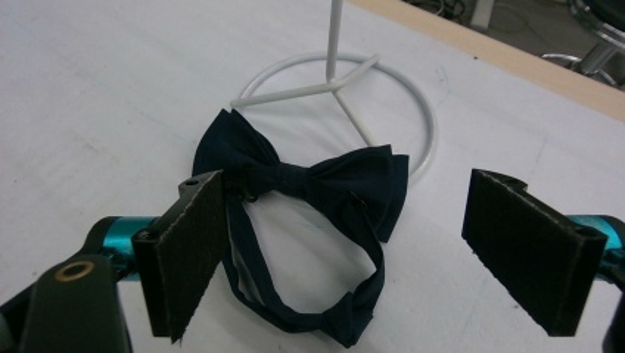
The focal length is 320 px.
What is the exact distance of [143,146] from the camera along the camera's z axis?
0.203 m

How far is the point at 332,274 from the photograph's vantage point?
163 millimetres

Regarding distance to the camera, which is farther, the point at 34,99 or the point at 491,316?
the point at 34,99

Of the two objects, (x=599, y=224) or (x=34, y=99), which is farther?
(x=34, y=99)

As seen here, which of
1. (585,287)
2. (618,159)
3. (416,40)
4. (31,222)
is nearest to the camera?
(585,287)

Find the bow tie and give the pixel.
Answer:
(295, 180)

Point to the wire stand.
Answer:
[335,88]

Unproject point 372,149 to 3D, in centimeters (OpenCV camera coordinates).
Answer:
(3.1, -1.4, 16.1)

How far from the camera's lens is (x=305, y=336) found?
0.486 feet

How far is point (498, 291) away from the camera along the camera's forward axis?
0.526 feet

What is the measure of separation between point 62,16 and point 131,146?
0.172m

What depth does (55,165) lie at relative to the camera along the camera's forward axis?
19.4 centimetres

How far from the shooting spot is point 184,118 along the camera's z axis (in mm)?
217

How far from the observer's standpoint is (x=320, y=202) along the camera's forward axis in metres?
0.165

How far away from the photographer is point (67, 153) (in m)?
0.199

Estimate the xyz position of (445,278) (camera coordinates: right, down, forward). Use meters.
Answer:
(0.069, 0.052, 0.164)

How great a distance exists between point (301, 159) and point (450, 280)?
0.107 metres

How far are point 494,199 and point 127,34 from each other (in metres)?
0.297

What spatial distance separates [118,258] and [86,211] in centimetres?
13.7
